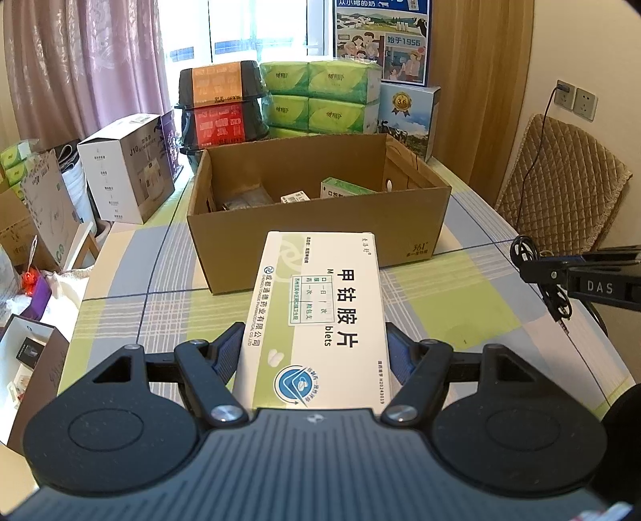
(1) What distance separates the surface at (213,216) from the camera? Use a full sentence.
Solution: In this image, the depth of the surface at (213,216) is roughly 31.3 cm.
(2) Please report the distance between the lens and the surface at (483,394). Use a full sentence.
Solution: From the viewpoint of this photo, the surface at (483,394) is 6.1 cm away.
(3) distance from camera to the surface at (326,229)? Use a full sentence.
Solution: The camera is separated from the surface at (326,229) by 35.9 cm.
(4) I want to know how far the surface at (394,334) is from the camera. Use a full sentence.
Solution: The surface at (394,334) sits 13.0 cm from the camera.
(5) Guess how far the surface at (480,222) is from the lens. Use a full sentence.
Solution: Along the camera's viewing axis, the surface at (480,222) is 52.8 cm out.
